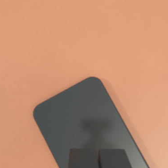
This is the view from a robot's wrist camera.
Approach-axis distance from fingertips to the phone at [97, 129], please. 14.0 centimetres
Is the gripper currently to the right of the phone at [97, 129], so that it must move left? no
